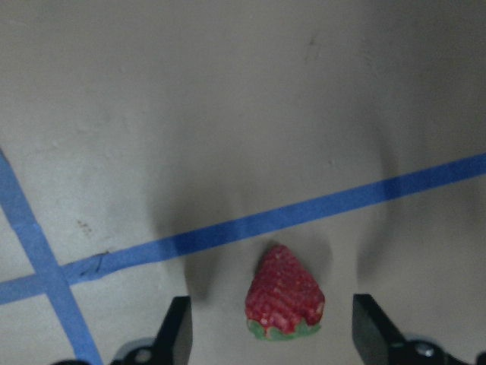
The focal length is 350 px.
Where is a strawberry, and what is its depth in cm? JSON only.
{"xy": [285, 299], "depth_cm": 13.4}
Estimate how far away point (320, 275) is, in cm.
16.4
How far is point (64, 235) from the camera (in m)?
0.142
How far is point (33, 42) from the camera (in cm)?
12.0
